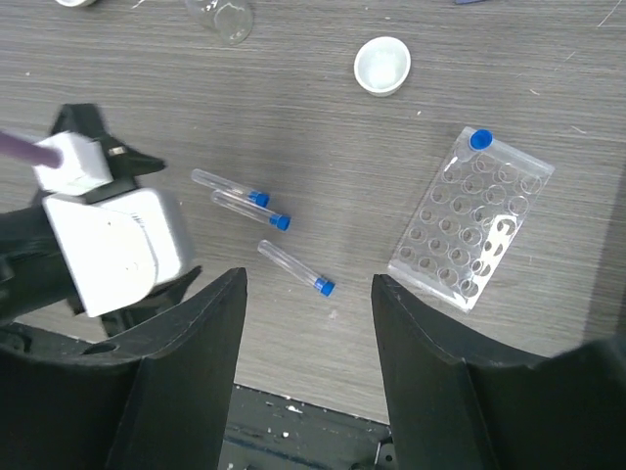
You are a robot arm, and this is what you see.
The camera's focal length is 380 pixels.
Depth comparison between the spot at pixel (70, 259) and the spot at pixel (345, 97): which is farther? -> spot at pixel (345, 97)
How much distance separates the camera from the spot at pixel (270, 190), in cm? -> 37.4
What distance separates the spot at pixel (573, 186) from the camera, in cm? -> 31.8
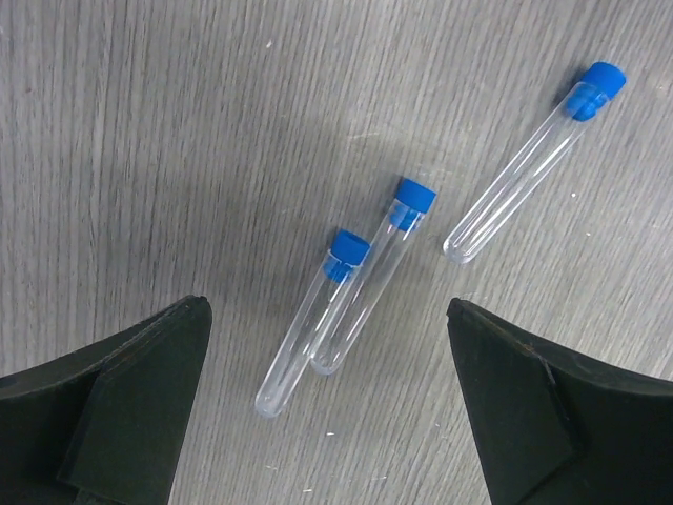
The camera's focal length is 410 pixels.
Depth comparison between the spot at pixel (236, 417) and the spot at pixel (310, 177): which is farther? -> spot at pixel (236, 417)
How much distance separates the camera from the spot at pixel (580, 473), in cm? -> 7.2
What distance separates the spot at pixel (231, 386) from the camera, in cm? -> 17.4
